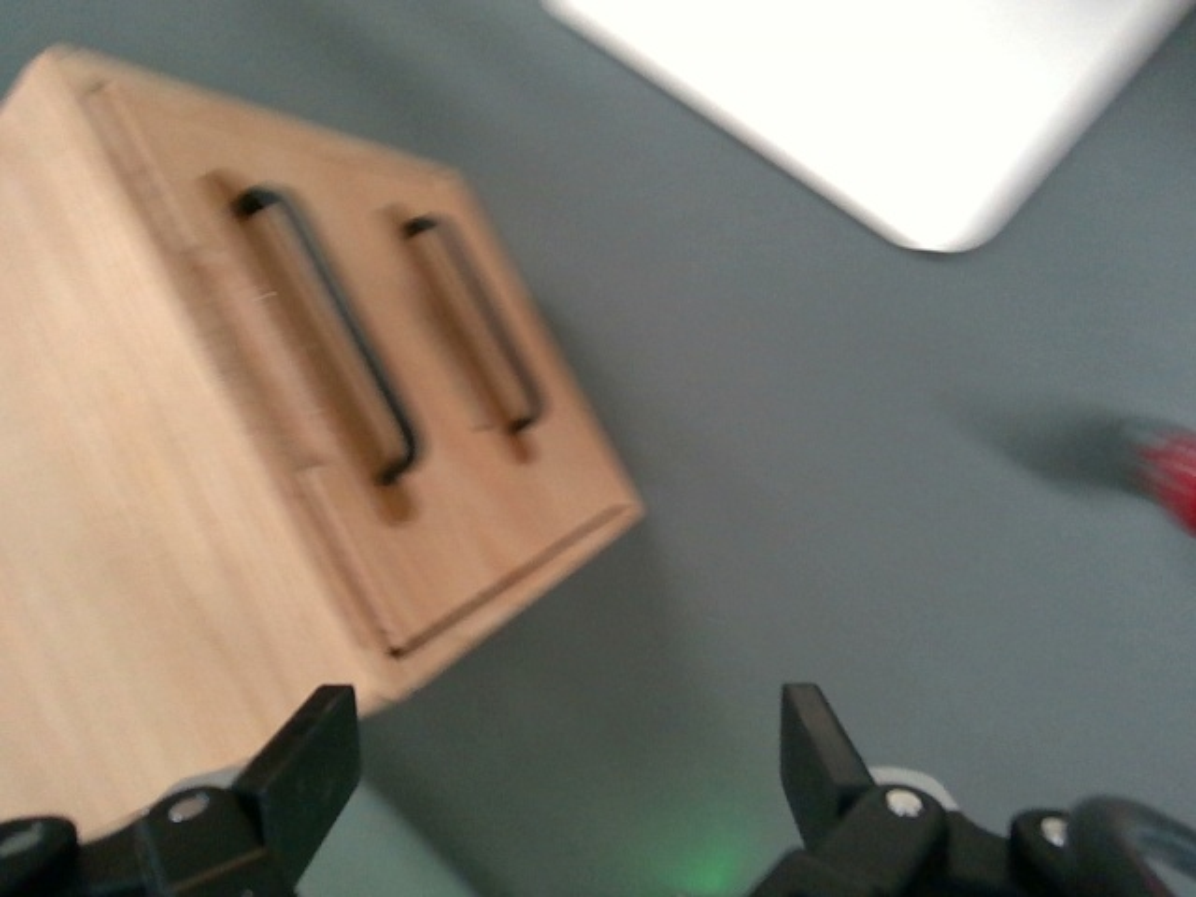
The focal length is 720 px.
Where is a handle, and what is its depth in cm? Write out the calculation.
Location: (451, 270)
Opposite edges: (421, 215), (532, 425)
Span in pixels = √((532 − 421)² + (425 − 215)²) = 238 px
Actual span ≈ 17.0 cm
Distance = focal length × actual span ÷ span in pixels = 720 × 17.0 ÷ 238 = 51.4 cm
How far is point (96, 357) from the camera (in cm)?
33.3
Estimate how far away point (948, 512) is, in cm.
52.9
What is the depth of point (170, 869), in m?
0.08
